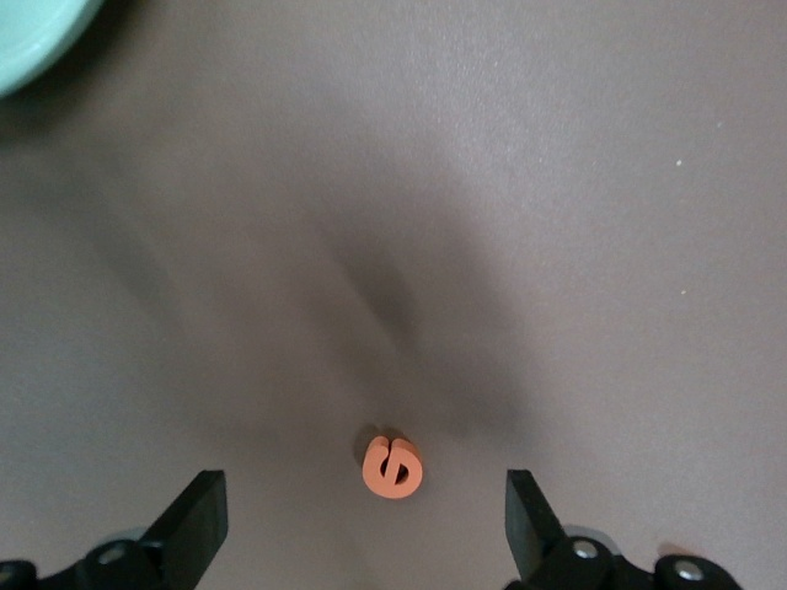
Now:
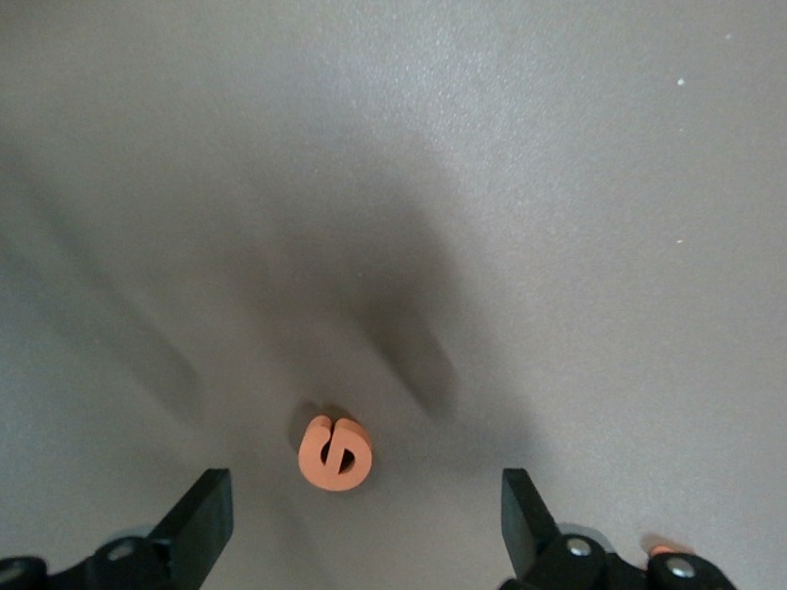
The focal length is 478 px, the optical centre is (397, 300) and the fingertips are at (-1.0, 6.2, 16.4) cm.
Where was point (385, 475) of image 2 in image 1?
[433, 485]
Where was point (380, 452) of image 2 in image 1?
[429, 466]
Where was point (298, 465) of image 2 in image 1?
[362, 477]
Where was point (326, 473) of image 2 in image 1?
[385, 484]
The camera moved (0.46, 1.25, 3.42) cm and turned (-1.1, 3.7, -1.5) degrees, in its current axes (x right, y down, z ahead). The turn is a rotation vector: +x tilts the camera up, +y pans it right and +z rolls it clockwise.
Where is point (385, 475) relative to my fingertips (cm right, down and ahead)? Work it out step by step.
Match in image 1: (433, 485)
Lens distortion: small
With the camera's turn undone = (433, 485) rotated by (1.1, -3.7, 1.5) degrees = (397, 475)
Shift in x = 397 − 385 = 12 px
Pixels from centre = 397 − 397 = 0 px
Depth = (focal length × move right − pixels from centre × move ahead) ÷ shift = (478 × 0.46 − 0 × 3.42) ÷ 12 = (219.88 − 0) ÷ 12 = 219.88 ÷ 12 = 18.3 cm
Right of the camera = (x − centre x) × depth ÷ focal length = (385 − 397) × 18.3 ÷ 478 = -0.5 cm
Down from the camera = (y − centre y) × depth ÷ focal length = (475 − 300) × 18.3 ÷ 478 = 6.7 cm
Offset = (right, down, depth) − fingertips = (-0.5, 6.7, 18.3) − (-1.0, 6.2, 16.4) = (0.5, 0.5, 1.9) cm
Would the fingertips close on that exact spot? no
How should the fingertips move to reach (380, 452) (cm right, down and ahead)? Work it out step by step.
Match in image 1: (429, 466)
Lens distortion: small
With the camera's turn undone = (429, 466) rotated by (1.1, -3.7, 1.5) degrees = (394, 456)
Shift in x = 394 − 380 = 14 px
Pixels from centre = 394 − 397 = -3 px
Depth = (focal length × move right − pixels from centre × move ahead) ÷ shift = (478 × 0.46 − (-3) × 3.42) ÷ 14 = (219.88 − (-10.26)) ÷ 14 = 230.14 ÷ 14 = 16.4 cm
Right of the camera = (x − centre x) × depth ÷ focal length = (380 − 397) × 16.4 ÷ 478 = -0.6 cm
Down from the camera = (y − centre y) × depth ÷ focal length = (452 − 300) × 16.4 ÷ 478 = 5.2 cm
Offset = (right, down, depth) − fingertips = (-0.6, 5.2, 16.4) − (-1.0, 6.2, 16.4) = (0.4, -1.0, 0.0) cm
Would the fingertips close on that exact spot? yes
